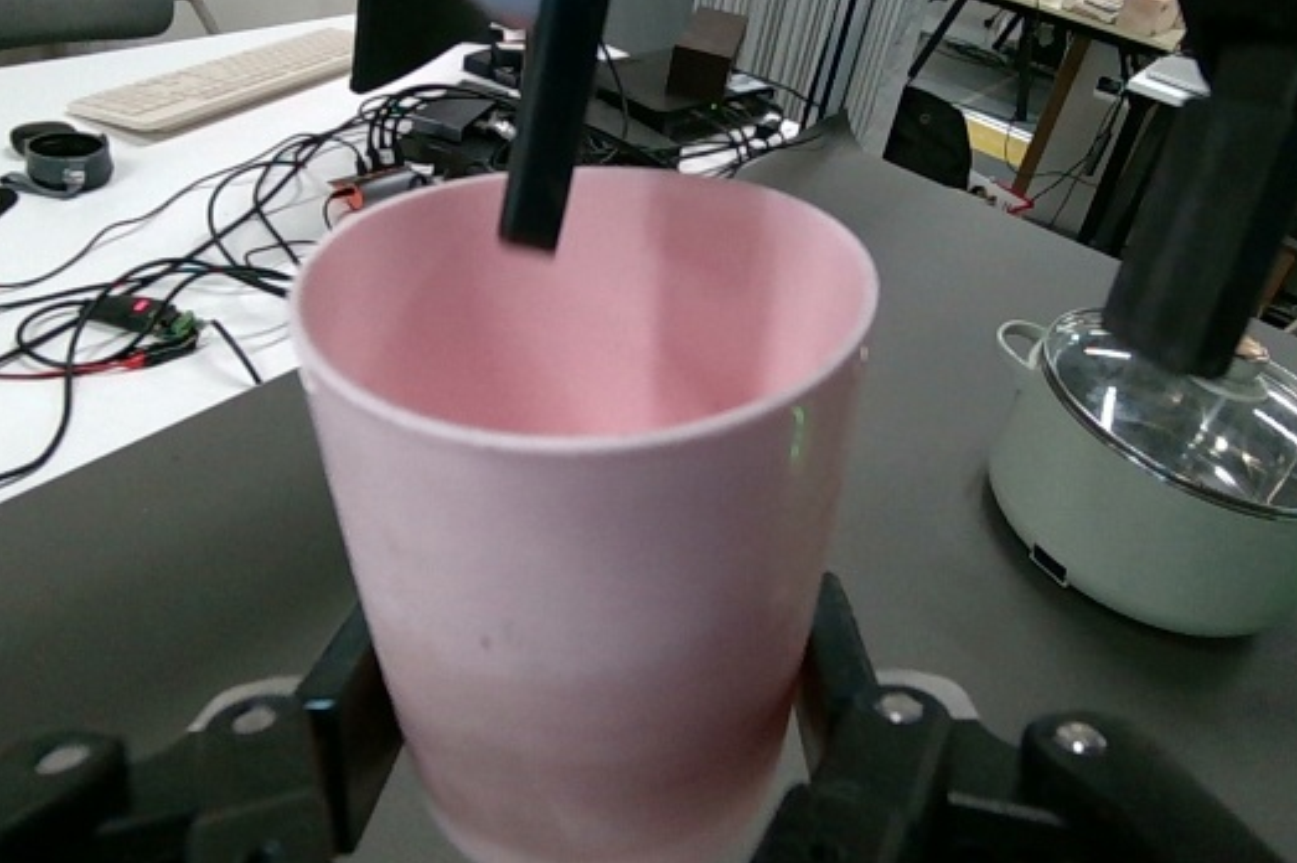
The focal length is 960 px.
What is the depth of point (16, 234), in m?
0.859
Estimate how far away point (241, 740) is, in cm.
10.9
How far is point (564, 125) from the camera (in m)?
0.131
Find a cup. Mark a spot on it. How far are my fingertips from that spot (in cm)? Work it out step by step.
Where the fingertips would meet: pixel (607, 661), depth: about 16.4 cm
Cup: pixel (586, 442), depth: about 8.7 cm
Ahead = object depth - fingertip depth = 8.7 - 16.4 = -7.7 cm
Right of the fingertips: about 0.3 cm
Down from the fingertips: about -4.9 cm
Straight-line distance = sqrt(ahead^2 + right^2 + down^2) = sqrt((-7.7)^2 + 0.3^2 + (-4.9)^2) = 9.1 cm
